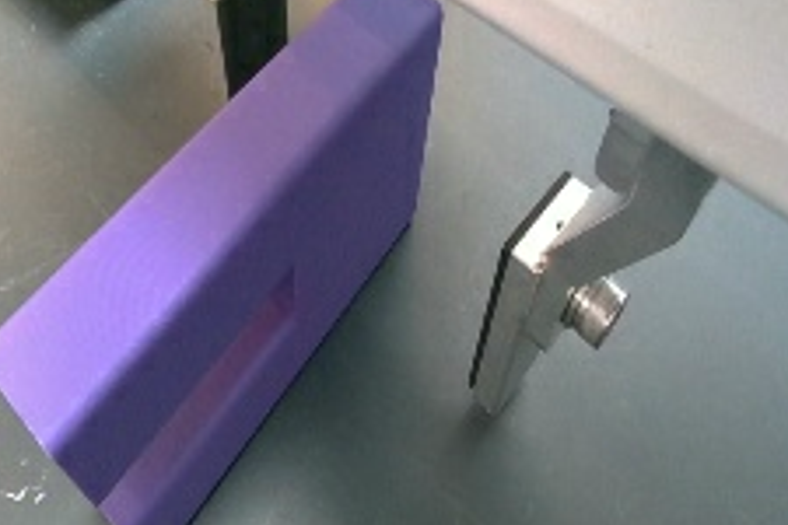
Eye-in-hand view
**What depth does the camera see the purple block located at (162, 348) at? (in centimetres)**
8.7 cm, roughly.

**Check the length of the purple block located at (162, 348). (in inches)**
Around 3.9 in, longest side.

